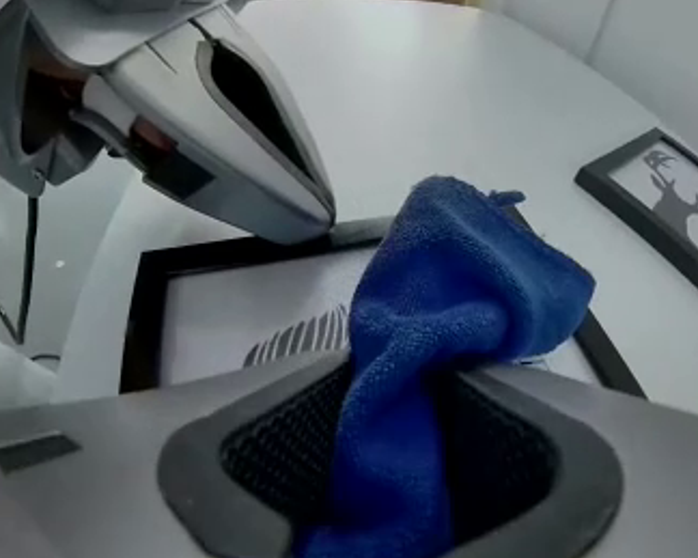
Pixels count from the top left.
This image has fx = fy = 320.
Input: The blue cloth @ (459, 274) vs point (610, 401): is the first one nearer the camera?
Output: no
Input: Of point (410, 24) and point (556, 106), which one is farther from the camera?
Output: point (410, 24)
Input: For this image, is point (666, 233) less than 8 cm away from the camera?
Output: no
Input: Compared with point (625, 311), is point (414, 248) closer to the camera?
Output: yes
